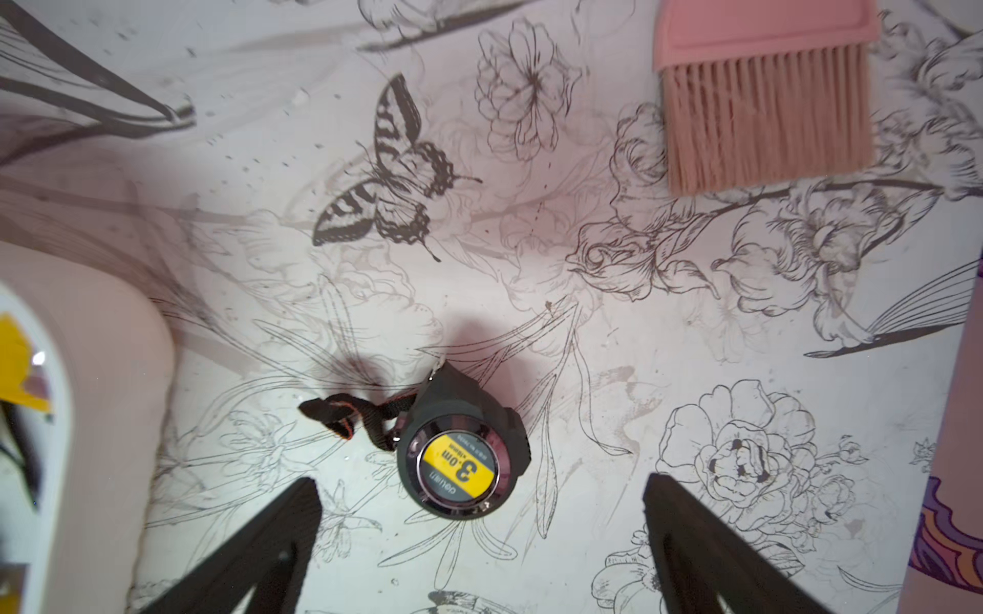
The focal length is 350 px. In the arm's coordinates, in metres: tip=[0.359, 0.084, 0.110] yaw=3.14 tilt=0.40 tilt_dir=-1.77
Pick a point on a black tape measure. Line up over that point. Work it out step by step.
Black tape measure: pixel (460, 458)
Where the gripper would land: (473, 407)
Offset right in the image: about -0.006 m
Offset up in the image: about -0.023 m
Image right, in the arm's axes = (cos(yaw), sin(yaw)) = (cos(3.14), sin(3.14)) = (-1.000, 0.002)
Image up, in the arm's axes = (-sin(yaw), cos(yaw)) = (-0.002, -1.000)
Move = offset right * image right + offset up * image up = -0.006 * (-1.000, 0.002) + (-0.023) * (-0.002, -1.000) = (0.006, 0.023) m
Goal = tip + move = (0.359, 0.084) + (0.006, 0.023) = (0.365, 0.107) m
Length of the move = sqrt(0.006^2 + 0.023^2) = 0.024 m
Lined up before the move (within 0.02 m)? 0.024 >= 0.02, so no
